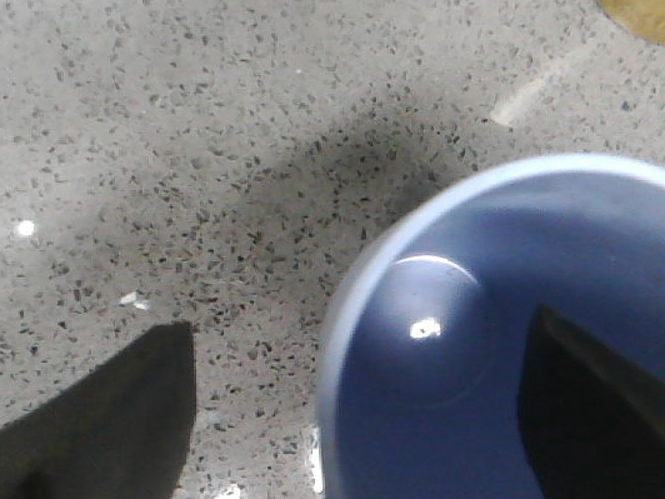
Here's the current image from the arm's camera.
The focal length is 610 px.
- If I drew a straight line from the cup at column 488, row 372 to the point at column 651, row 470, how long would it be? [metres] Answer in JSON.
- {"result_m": 0.115}
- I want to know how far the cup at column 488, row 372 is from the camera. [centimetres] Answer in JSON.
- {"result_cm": 19.2}
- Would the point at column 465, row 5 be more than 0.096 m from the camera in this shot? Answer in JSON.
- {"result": true}
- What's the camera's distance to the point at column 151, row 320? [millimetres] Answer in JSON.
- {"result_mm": 189}
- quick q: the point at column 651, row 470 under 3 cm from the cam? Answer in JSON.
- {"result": false}
